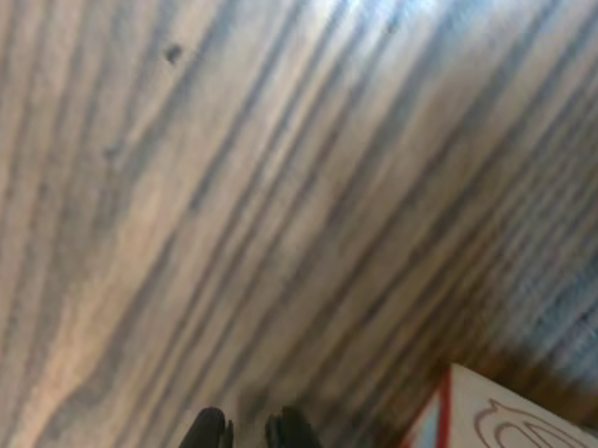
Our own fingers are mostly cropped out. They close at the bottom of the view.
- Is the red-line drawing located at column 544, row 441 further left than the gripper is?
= No
